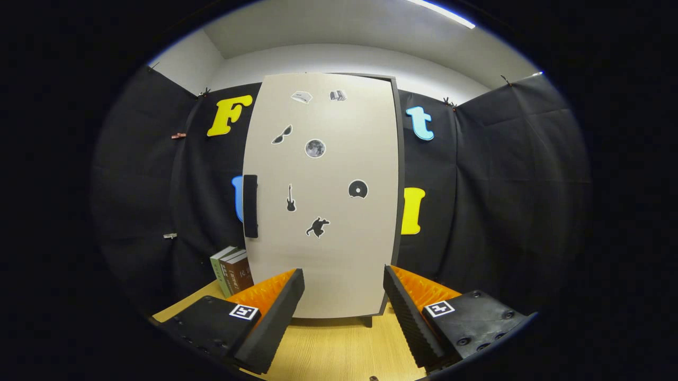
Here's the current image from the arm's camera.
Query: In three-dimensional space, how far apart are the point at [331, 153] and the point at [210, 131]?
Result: 952mm
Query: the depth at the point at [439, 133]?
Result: 939mm
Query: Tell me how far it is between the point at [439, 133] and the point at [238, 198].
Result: 1252mm
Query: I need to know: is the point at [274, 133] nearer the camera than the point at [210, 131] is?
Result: yes
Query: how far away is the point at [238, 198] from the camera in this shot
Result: 731mm
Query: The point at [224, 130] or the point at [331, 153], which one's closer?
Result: the point at [331, 153]
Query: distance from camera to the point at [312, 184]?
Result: 344mm
